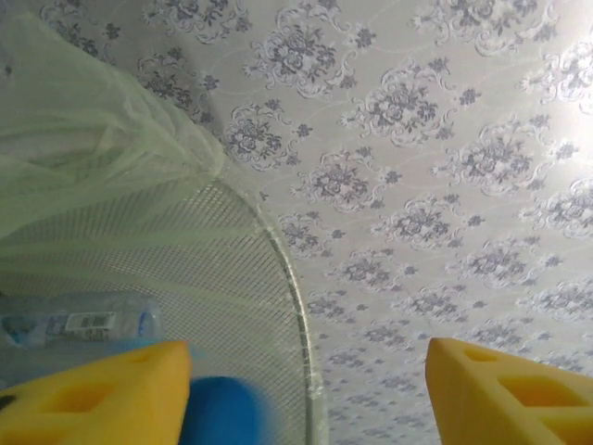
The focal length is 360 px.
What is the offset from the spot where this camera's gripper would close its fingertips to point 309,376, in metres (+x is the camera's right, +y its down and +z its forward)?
(0.004, 0.070, 0.155)

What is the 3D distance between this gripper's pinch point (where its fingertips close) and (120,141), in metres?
0.085

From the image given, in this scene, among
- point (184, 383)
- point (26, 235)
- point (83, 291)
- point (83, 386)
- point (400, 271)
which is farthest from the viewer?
point (400, 271)

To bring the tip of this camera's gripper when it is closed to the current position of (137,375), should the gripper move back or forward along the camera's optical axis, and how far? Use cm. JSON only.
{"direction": "back", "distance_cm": 2.2}

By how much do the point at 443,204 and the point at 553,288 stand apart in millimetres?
151

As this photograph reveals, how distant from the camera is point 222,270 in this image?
0.238 meters

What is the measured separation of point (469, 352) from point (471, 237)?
28.9 cm

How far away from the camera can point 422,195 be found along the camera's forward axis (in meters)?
0.324

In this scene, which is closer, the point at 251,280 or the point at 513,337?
the point at 251,280

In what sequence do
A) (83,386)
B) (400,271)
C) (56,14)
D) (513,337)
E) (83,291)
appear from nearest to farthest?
(83,386), (83,291), (56,14), (400,271), (513,337)

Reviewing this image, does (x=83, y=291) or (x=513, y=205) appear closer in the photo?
(x=83, y=291)

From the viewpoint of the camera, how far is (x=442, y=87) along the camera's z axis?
0.867 ft

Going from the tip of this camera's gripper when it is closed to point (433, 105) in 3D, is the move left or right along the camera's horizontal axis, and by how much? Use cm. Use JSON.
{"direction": "right", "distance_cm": 9.9}

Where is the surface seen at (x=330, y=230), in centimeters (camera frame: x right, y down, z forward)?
(3.0, 0.7, 37.3)

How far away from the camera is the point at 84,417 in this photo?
0.058 m

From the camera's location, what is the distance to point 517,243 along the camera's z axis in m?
0.333

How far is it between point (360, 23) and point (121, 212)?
199mm

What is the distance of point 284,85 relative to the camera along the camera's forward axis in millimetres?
289

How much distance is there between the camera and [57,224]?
21.4 cm

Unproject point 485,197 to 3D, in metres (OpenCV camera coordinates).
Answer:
(0.159, -0.022, 0.311)

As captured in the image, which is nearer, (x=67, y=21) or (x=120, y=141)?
(x=120, y=141)

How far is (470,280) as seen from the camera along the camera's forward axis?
0.374m

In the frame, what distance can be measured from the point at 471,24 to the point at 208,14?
0.608ft

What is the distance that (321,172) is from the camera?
0.332m

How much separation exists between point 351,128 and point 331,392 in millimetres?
456

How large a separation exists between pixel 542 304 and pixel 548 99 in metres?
0.222

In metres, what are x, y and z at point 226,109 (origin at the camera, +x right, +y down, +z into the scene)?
(-0.064, -0.098, 0.313)
